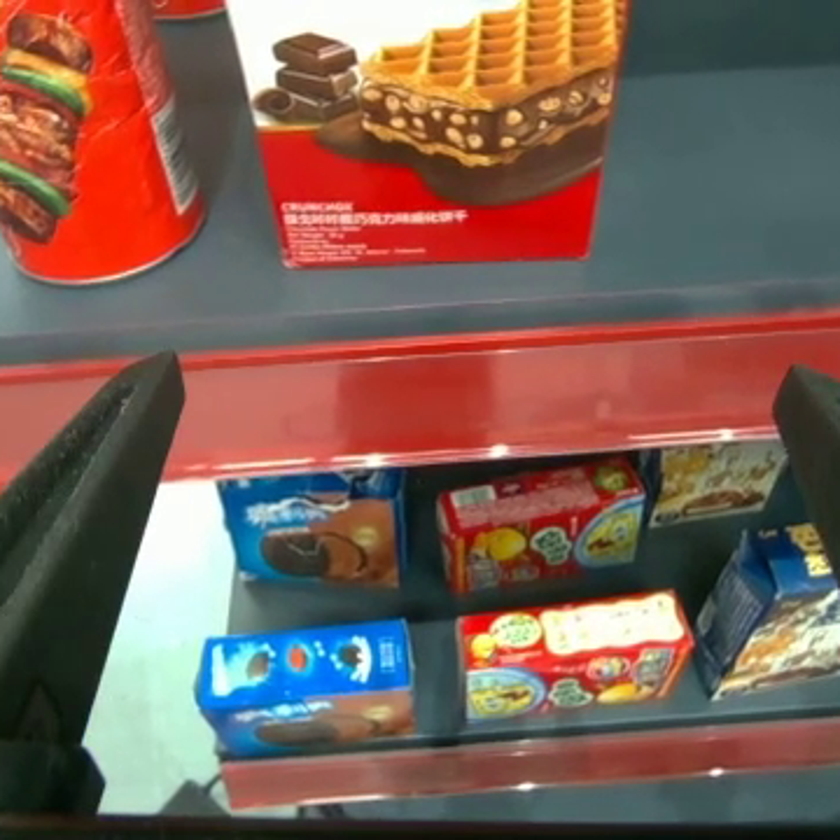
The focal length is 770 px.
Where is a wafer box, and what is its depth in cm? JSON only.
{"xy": [430, 103], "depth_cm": 20.5}
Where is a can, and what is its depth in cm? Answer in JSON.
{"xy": [36, 73], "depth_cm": 20.4}
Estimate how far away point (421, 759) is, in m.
0.543
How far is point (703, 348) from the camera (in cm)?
23.0
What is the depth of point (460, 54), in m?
0.194
